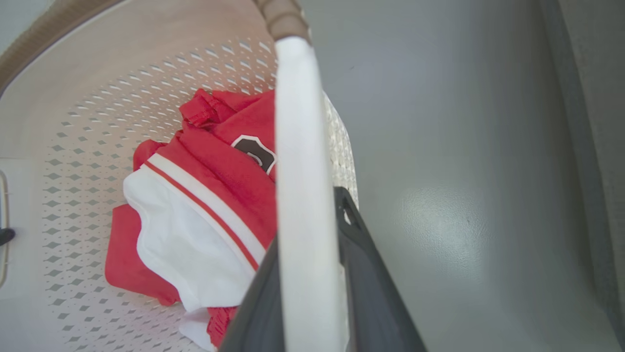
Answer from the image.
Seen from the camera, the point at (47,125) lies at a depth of 0.180 meters.
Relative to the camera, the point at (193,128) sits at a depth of 0.173 meters.
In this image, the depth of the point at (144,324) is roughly 0.190 meters.
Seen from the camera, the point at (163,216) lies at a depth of 0.163 meters.
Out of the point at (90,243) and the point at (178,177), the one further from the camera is the point at (90,243).
